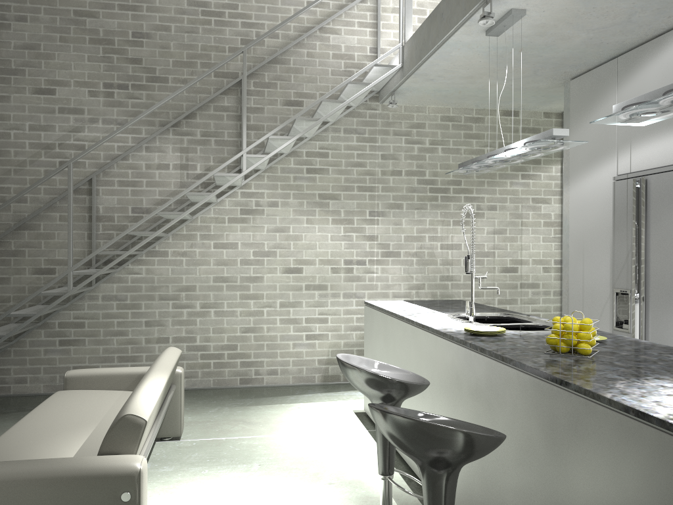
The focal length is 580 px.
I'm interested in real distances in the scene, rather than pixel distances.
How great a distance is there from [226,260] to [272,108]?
165 cm

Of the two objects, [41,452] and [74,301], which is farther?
[74,301]

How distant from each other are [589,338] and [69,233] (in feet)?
13.5

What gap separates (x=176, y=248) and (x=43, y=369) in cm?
172

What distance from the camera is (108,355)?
579 centimetres

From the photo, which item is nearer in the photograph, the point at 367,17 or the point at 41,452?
the point at 41,452

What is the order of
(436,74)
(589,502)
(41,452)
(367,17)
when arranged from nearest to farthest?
(589,502), (41,452), (436,74), (367,17)

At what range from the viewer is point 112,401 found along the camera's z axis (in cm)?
392

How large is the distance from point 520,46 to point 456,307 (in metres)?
2.08

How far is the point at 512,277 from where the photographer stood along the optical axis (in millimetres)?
6539

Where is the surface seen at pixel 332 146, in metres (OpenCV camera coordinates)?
(-0.04, -1.12, 6.17)

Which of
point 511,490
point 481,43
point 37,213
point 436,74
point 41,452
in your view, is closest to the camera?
point 511,490

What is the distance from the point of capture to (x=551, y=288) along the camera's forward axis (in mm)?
6621

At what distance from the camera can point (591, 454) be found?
187cm

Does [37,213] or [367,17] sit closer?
[37,213]

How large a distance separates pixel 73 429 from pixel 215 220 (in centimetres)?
300

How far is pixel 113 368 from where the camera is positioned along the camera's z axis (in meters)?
4.30

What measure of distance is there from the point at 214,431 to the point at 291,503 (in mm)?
1463

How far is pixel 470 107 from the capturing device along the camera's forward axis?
643 cm

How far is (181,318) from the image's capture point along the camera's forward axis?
5909mm

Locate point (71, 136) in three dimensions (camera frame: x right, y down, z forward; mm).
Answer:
(-2596, -1138, 5719)

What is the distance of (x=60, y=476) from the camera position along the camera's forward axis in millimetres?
2363

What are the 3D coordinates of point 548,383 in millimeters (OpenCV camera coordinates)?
(774, 479, 2129)
